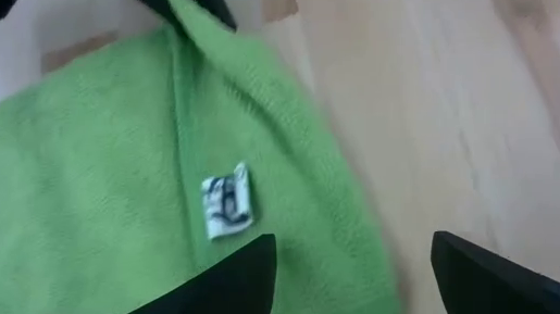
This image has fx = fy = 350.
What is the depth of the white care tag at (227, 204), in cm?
14.1
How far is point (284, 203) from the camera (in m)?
0.134
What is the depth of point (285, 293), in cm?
12.6
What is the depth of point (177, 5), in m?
0.141
